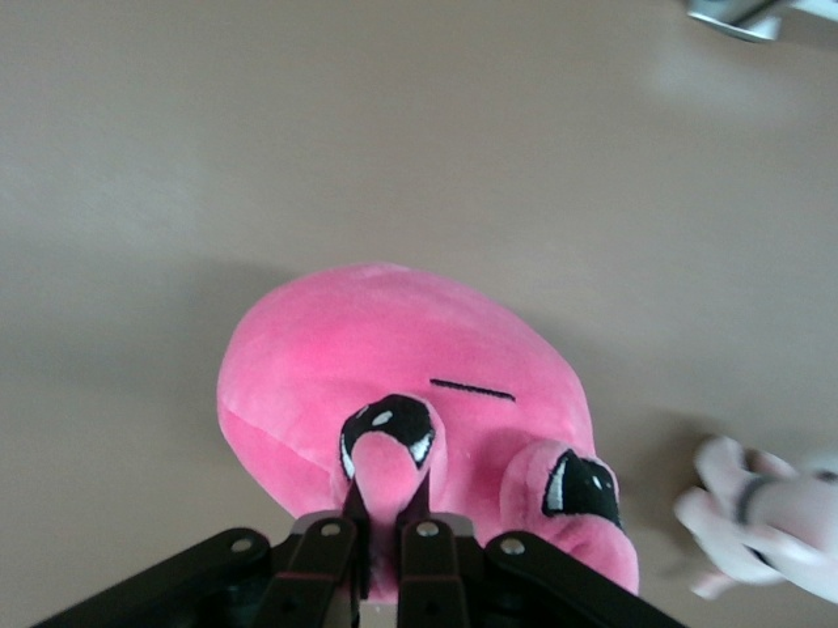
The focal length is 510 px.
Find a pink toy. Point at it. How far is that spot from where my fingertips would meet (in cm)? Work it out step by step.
Where the fingertips would meet: at (391, 511), depth ≈ 16.4 cm
Pink toy: at (382, 376), depth ≈ 18.7 cm
Ahead = object depth - fingertip depth = 18.7 - 16.4 = 2.3 cm
Right of the fingertips ≈ -0.4 cm
Down from the fingertips ≈ -4.1 cm
Straight-line distance = sqrt(ahead^2 + right^2 + down^2) = sqrt(2.3^2 + (-0.4)^2 + (-4.1)^2) = 4.7 cm
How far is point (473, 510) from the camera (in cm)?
17.7
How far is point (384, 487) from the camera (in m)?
0.132
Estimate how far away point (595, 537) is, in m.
0.152
